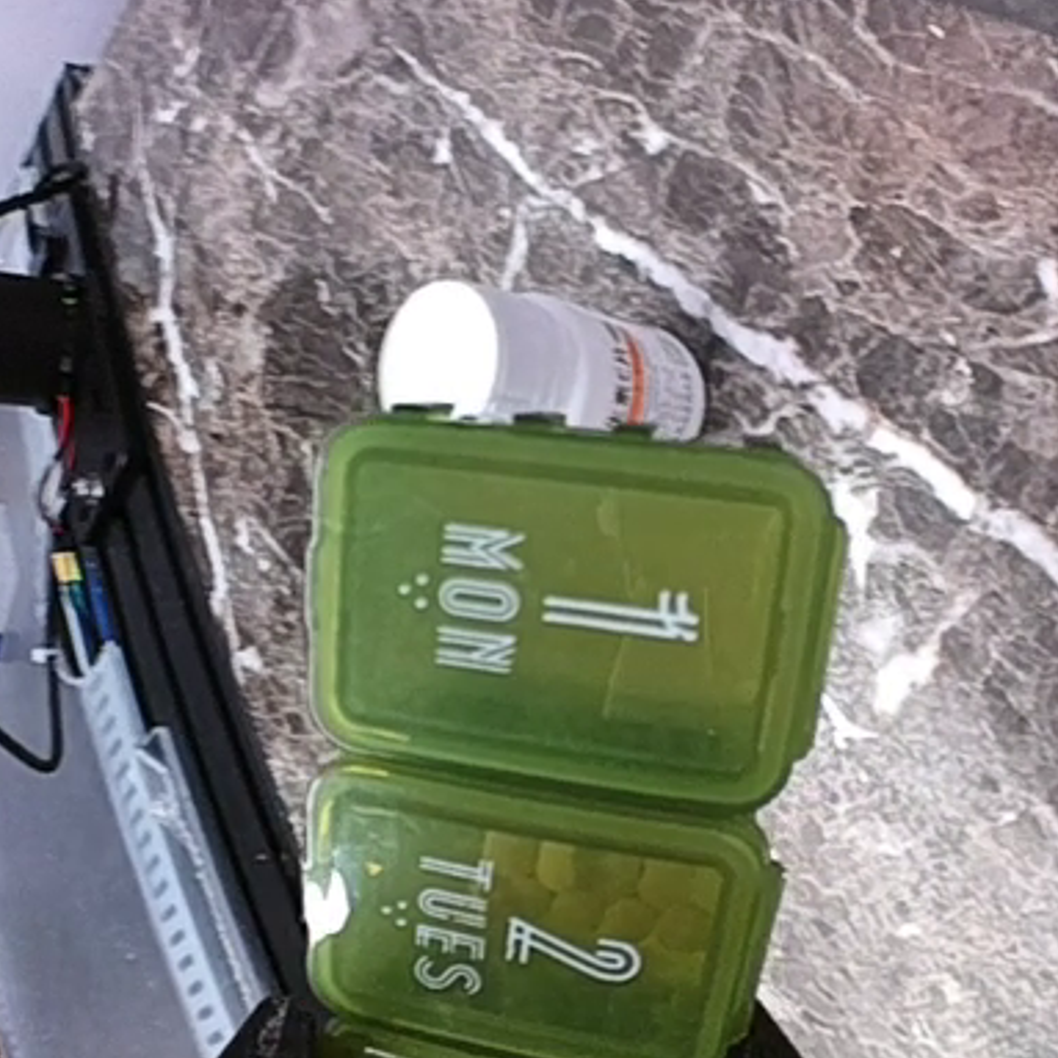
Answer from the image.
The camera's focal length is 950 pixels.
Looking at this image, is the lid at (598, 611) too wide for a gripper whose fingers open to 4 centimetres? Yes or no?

no

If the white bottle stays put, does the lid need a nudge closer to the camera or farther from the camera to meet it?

farther

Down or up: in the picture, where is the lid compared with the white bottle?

down

